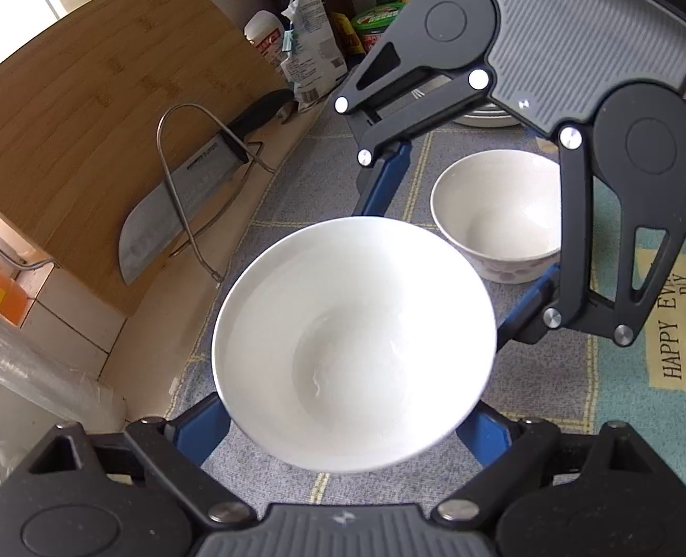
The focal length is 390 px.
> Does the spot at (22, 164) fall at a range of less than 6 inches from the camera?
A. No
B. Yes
A
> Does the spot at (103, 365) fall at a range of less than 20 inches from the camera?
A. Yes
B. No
A
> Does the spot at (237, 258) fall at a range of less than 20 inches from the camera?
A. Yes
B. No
A
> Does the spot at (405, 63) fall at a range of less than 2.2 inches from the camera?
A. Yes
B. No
B
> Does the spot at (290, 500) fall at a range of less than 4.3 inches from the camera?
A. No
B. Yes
A
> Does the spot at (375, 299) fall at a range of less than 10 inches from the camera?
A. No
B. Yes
B
